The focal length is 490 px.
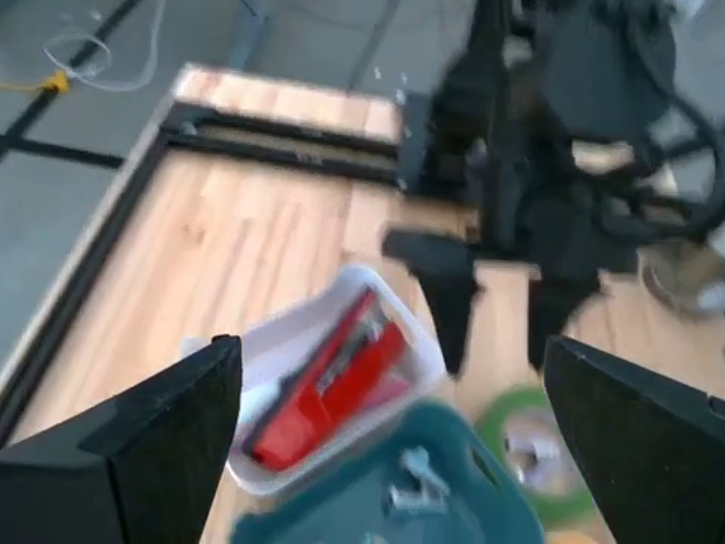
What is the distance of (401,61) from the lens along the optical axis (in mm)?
2426

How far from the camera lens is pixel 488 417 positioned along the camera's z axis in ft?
1.51

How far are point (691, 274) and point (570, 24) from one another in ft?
1.57

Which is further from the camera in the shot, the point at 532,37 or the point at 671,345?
the point at 671,345

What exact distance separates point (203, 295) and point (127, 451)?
48.3cm

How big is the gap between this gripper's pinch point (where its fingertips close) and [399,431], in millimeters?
324

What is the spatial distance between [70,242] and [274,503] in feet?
4.90

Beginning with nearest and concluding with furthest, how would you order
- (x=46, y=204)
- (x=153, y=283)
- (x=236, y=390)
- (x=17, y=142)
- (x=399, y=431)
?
(x=236, y=390) → (x=399, y=431) → (x=153, y=283) → (x=46, y=204) → (x=17, y=142)

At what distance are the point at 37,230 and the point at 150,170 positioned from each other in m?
1.23

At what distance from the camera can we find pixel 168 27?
236.0cm

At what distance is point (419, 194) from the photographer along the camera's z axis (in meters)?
0.64

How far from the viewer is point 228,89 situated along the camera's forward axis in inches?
28.89

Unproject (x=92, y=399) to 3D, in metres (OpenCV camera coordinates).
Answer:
(-0.248, 0.117, 0.441)

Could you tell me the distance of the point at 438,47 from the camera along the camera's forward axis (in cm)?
254.9

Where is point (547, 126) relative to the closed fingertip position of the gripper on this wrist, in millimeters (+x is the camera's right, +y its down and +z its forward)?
(87, -96, 145)

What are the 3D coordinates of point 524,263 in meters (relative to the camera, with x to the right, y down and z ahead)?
(0.106, -0.005, 0.323)

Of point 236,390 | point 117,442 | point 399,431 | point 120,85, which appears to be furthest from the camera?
point 120,85

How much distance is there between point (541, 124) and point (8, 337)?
1.54m

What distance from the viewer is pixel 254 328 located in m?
0.44

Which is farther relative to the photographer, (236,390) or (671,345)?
(671,345)

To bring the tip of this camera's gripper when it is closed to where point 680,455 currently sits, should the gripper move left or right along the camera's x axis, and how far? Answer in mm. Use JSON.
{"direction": "right", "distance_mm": 37}

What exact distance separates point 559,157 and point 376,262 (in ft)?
0.98

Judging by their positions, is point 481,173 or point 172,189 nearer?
point 481,173

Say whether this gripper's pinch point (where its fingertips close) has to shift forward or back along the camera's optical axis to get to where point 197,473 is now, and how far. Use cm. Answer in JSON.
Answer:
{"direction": "back", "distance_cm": 2.9}

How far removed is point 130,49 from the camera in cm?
222.3

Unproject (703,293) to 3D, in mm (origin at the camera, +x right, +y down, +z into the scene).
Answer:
(413, 27, 595)

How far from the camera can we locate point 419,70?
2399 millimetres
